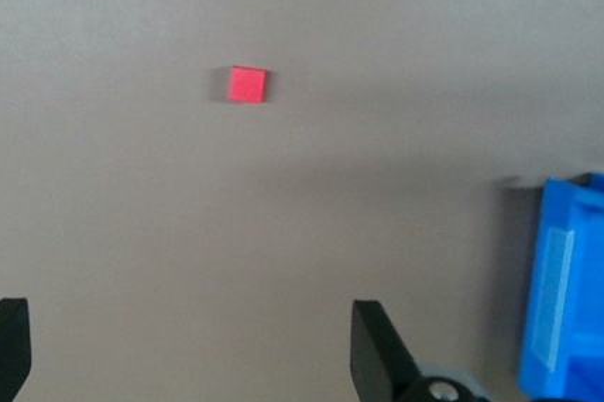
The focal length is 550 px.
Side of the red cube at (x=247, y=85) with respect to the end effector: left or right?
Right
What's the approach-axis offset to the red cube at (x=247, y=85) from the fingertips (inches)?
16.4 in
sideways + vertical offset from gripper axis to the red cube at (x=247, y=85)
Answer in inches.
Right by 1.3 in, then up by 2.8 in
